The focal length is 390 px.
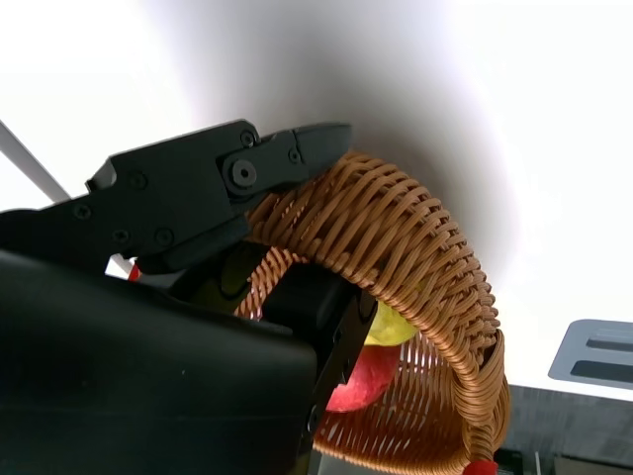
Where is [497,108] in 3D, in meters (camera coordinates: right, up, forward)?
(0.077, 0.057, 0.169)

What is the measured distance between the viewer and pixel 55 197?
1.004 ft

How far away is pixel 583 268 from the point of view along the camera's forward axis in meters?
0.23

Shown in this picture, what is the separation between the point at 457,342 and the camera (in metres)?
0.14

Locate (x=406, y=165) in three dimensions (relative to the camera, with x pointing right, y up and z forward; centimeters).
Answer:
(4.6, 3.9, 20.4)

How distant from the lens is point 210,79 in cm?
19.3

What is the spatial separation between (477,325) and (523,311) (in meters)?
0.16

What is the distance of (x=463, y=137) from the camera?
0.602 feet

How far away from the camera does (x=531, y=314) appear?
27.8cm

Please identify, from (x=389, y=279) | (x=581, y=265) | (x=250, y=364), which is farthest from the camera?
(x=581, y=265)

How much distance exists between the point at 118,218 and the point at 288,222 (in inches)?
2.15

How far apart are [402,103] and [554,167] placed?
80 millimetres

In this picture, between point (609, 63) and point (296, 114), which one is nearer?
point (609, 63)

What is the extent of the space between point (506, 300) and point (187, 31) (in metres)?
0.25

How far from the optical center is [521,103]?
0.539 ft

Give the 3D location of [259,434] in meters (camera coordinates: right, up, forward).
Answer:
(-0.012, -0.039, 0.077)

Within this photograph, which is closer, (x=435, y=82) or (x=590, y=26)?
(x=590, y=26)

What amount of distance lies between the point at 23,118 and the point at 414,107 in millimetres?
244

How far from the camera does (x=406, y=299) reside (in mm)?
120

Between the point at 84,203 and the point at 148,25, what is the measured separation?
0.488ft

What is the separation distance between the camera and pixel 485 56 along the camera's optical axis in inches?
6.06

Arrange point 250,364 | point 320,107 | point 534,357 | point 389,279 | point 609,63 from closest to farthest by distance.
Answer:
1. point 250,364
2. point 389,279
3. point 609,63
4. point 320,107
5. point 534,357

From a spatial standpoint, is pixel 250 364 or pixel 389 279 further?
pixel 389 279
